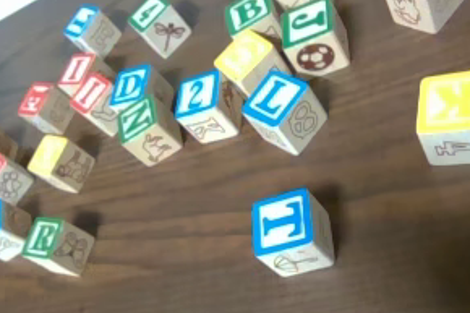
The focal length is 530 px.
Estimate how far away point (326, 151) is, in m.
0.29
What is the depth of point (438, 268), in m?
0.23
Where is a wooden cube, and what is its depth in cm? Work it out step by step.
Pixel: (457, 115)
Endpoints: (457, 73), (457, 164)
Apparent size = 164 − 73 = 91 px
Physical size ≈ 4.1 cm
Distance from the camera = focal length × physical size / apparent size = 530 × 4.1 / 91 = 23.9 cm
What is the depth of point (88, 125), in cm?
42.0
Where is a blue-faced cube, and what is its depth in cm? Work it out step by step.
Pixel: (292, 231)
Endpoints: (282, 194), (300, 273)
Apparent size = √((300 − 282)² + (273 − 194)²) = 81 px
Physical size ≈ 4.0 cm
Distance from the camera = focal length × physical size / apparent size = 530 × 4.0 / 81 = 26.2 cm
